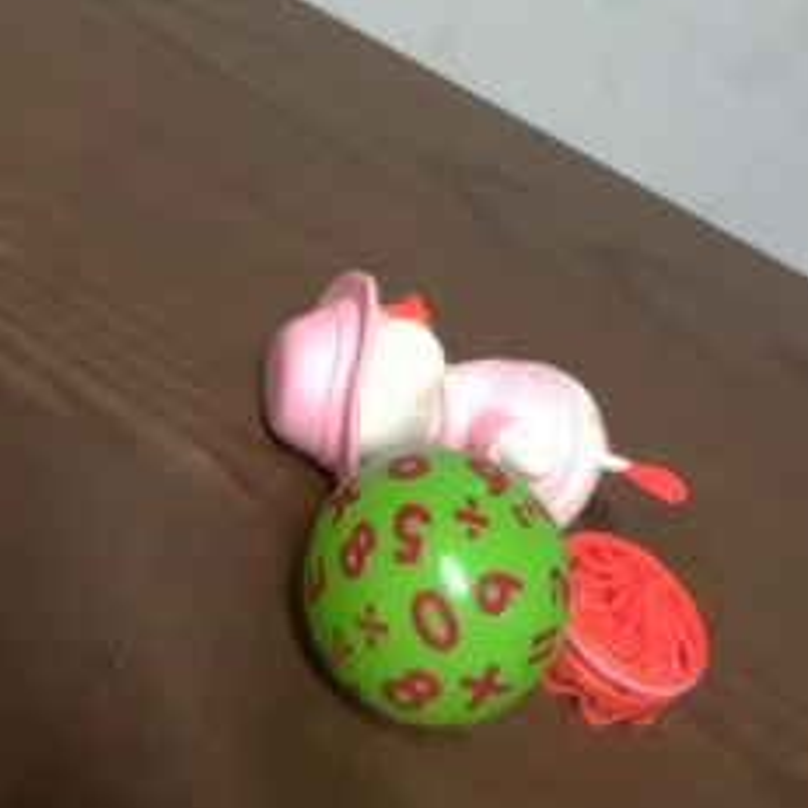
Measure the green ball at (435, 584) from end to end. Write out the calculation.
Actual size ≈ 6.2 cm
Edge pixels: (435, 452), (435, 725)
Apparent size = 725 - 452 = 273 px
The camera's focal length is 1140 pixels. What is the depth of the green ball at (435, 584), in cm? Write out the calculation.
Distance = focal length · actual size / apparent size = 1140 · 6.2 / 273 = 25.9 cm
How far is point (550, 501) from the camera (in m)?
0.330
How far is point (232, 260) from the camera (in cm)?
40.8
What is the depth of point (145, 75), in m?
0.485
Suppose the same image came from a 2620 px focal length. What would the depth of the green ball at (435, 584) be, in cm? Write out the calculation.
Distance = focal length · actual size / apparent size = 2620 · 6.2 / 273 = 59.5 cm
